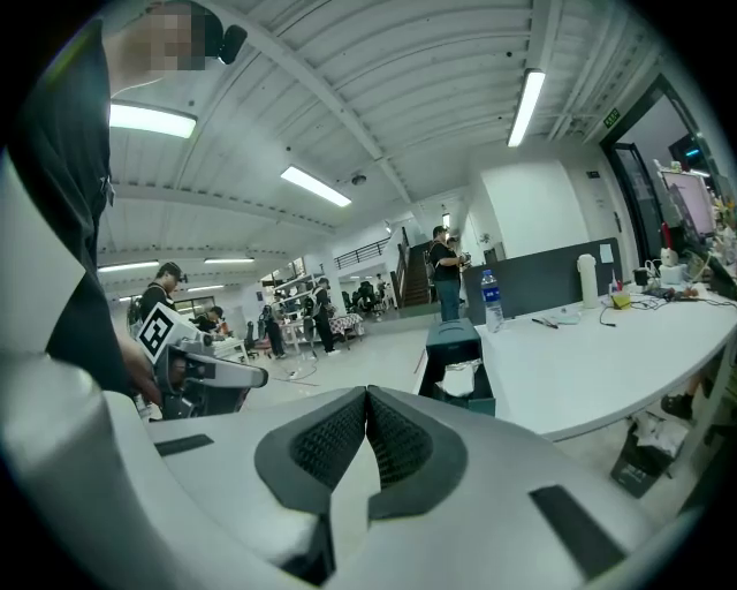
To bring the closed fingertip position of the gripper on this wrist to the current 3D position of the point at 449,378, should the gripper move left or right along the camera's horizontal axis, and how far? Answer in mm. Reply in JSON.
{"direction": "right", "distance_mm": 182}

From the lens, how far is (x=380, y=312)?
14.309 feet

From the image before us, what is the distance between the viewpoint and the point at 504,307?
1.972 ft

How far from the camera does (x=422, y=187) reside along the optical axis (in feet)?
9.751

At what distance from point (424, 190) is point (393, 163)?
119.6 cm

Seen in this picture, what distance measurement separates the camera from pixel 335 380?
2097 millimetres

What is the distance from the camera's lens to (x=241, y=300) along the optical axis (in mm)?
4244

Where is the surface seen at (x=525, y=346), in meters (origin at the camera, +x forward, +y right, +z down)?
(0.384, 0.442, 0.139)

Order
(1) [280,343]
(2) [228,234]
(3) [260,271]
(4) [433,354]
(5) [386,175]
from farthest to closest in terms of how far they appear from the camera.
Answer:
(3) [260,271], (1) [280,343], (2) [228,234], (5) [386,175], (4) [433,354]

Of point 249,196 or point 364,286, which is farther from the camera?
point 364,286

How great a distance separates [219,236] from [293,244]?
1.831m

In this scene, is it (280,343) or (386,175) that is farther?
(280,343)

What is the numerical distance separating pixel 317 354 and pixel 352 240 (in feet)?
9.341

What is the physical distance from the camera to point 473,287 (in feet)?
2.113

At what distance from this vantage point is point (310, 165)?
190.8 centimetres

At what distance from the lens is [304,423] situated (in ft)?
0.201

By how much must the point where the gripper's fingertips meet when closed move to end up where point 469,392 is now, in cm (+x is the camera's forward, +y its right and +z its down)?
(16.4, 19.1, 12.2)

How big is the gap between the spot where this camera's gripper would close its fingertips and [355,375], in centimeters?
228.4

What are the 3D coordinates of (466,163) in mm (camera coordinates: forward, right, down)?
(2297, 1663, -2280)

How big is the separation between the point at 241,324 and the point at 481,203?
620.3 cm

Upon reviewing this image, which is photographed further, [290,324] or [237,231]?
[290,324]

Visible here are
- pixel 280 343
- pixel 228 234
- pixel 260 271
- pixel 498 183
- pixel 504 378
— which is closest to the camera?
pixel 504 378

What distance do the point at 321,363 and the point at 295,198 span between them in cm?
282.1

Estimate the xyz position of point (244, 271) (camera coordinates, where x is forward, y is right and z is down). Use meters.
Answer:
(4.199, -3.446, -0.710)

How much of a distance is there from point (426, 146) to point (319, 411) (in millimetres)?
2942

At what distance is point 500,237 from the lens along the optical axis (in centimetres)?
212.3

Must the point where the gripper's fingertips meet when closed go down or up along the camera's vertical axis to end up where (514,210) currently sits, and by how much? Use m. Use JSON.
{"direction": "up", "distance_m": 1.282}
